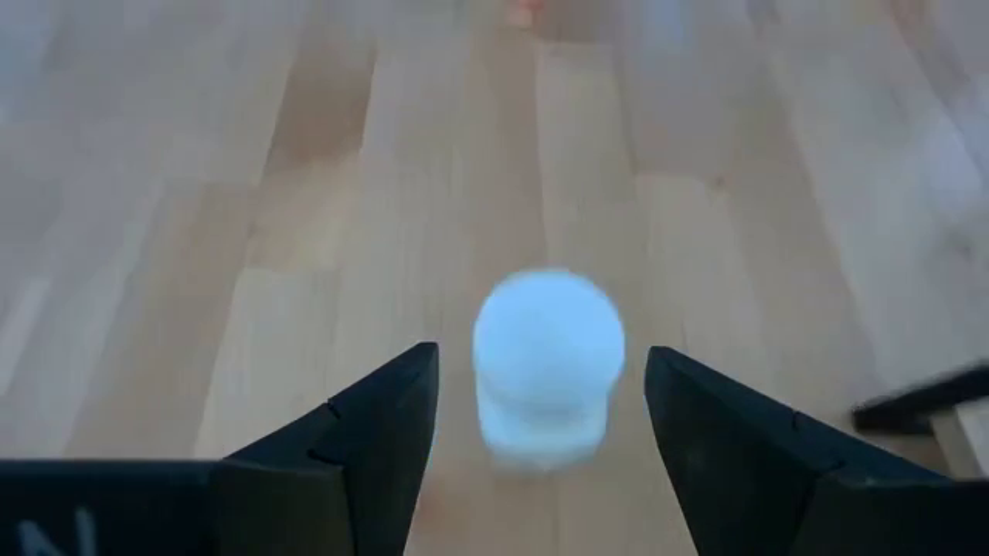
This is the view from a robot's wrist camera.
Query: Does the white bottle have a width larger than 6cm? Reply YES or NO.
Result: NO
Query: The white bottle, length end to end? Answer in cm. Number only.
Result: 5.7
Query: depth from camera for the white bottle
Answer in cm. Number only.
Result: 12.1
